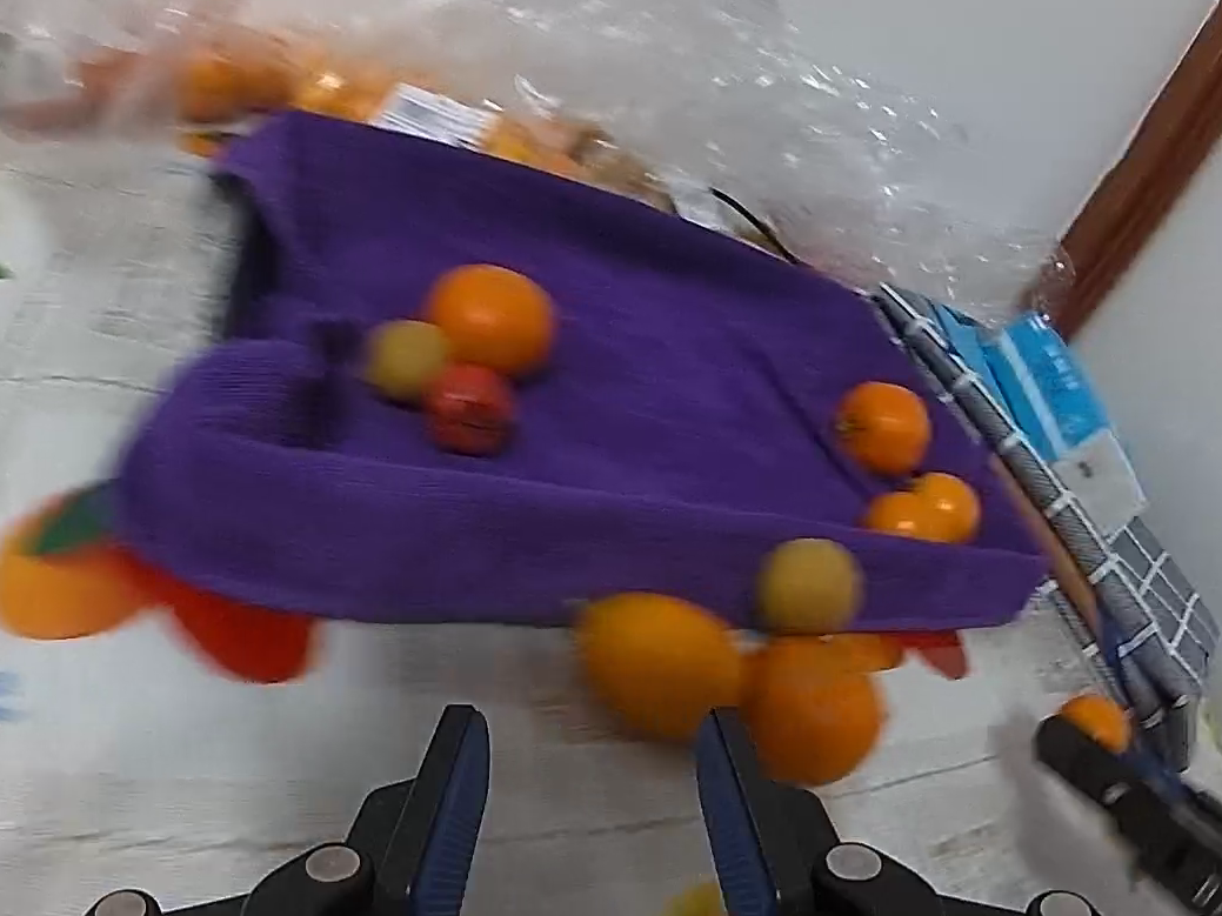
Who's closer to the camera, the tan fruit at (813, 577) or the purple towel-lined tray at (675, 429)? the tan fruit
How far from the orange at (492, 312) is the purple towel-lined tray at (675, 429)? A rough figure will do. 8 centimeters
